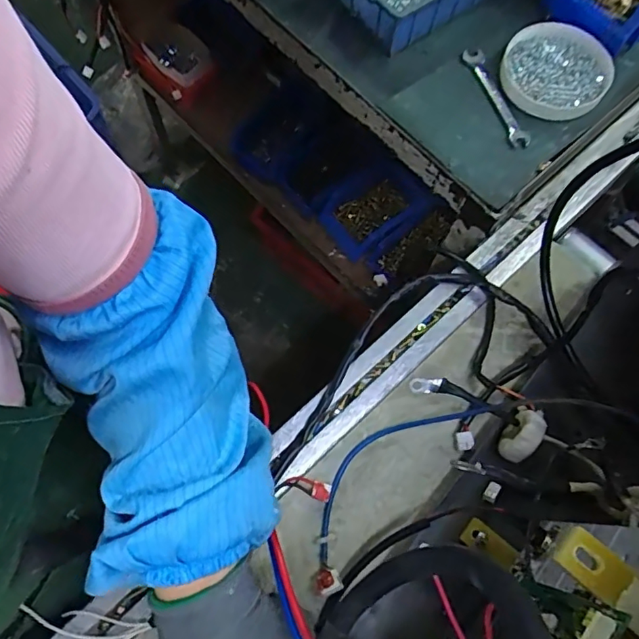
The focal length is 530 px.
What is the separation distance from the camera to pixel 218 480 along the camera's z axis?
0.994ft

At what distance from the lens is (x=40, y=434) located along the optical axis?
0.812 feet

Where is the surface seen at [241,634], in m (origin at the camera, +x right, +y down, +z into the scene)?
(-0.045, 0.180, 0.305)

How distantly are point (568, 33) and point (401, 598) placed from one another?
1.880ft

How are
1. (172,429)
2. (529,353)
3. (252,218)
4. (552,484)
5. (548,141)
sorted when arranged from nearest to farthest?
(172,429), (552,484), (529,353), (548,141), (252,218)

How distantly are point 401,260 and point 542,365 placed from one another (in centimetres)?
46.6

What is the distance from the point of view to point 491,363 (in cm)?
47.0

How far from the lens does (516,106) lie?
0.534m

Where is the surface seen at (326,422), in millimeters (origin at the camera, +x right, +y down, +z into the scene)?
(6, 88, 452)

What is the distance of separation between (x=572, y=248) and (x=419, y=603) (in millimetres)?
362

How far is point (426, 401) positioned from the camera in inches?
17.83

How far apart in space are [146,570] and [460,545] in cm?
23.5

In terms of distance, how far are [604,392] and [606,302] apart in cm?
10.4

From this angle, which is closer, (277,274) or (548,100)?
(548,100)

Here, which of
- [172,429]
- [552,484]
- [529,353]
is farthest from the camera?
[529,353]

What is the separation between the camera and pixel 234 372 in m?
0.336

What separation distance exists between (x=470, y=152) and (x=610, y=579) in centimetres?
39.9

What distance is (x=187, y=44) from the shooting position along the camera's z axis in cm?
102.3

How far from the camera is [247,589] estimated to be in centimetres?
32.0

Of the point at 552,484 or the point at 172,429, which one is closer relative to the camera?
the point at 172,429

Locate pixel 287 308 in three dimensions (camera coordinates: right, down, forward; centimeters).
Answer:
(-7.5, -2.6, 123.7)

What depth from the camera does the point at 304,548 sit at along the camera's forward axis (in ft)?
1.362

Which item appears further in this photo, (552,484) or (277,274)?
(277,274)
